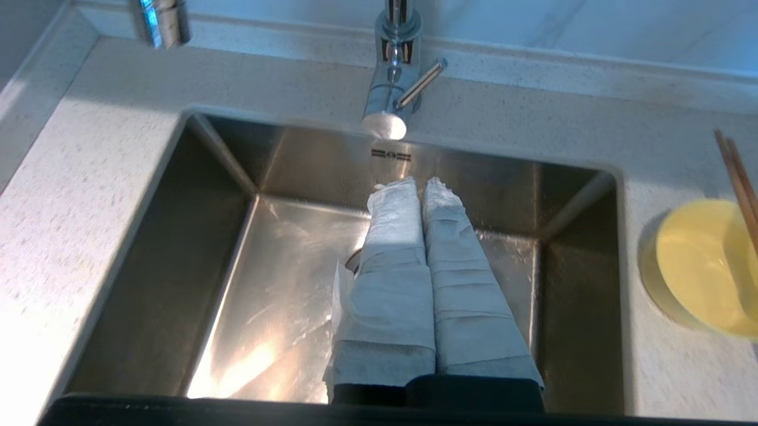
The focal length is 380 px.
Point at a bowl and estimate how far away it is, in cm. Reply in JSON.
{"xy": [704, 265], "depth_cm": 34.2}
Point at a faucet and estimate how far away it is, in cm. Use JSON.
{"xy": [393, 89], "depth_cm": 35.7}
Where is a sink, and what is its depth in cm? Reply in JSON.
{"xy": [284, 296], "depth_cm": 58.7}
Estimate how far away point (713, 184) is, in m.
0.387
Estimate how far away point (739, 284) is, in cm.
33.3
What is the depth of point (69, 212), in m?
0.405
